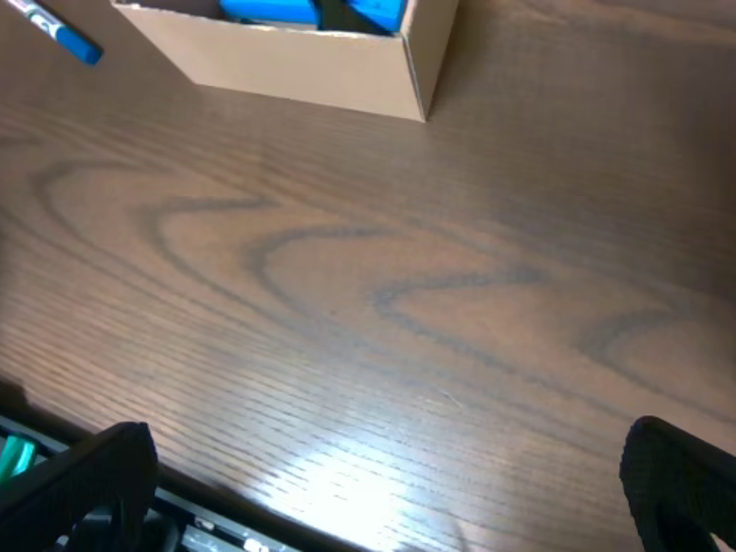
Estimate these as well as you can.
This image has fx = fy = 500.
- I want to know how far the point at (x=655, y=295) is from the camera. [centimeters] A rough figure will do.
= 30
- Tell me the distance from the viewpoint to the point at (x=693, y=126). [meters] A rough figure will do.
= 0.31
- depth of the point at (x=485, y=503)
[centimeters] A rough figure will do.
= 30
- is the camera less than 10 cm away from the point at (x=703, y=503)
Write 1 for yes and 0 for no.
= 1
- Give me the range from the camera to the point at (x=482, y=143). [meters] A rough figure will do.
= 0.34
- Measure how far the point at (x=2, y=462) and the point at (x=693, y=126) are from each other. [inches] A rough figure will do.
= 20
